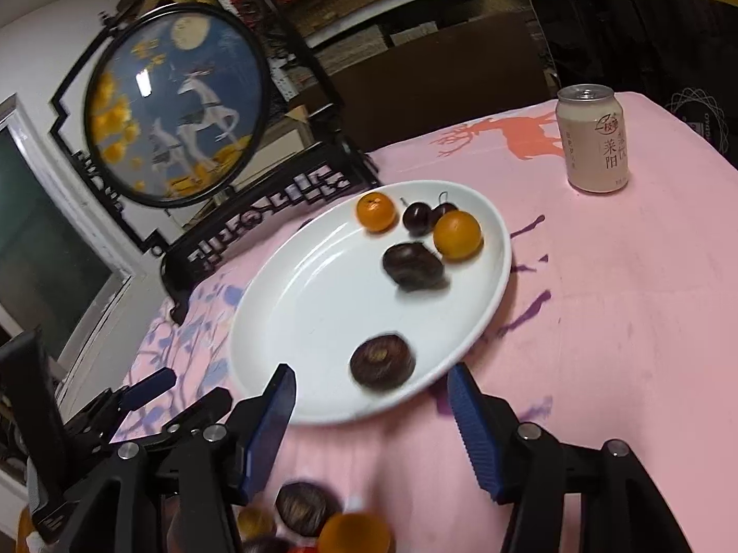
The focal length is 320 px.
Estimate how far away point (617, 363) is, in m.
0.138
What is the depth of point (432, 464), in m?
0.156
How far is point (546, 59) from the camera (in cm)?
66.6
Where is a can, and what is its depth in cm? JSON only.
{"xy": [591, 116], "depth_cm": 18.1}
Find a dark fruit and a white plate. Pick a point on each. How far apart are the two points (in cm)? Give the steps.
Dark fruit: pixel (382, 363), depth ≈ 18.8 cm
White plate: pixel (324, 294), depth ≈ 29.9 cm
Gap across the image ≈ 6.4 cm
Depth gap = 29.9 - 18.8 = 11.1 cm
Distance = √(gap across the image² + depth gap²) = √(6.4² + 11.1²) = 12.8 cm
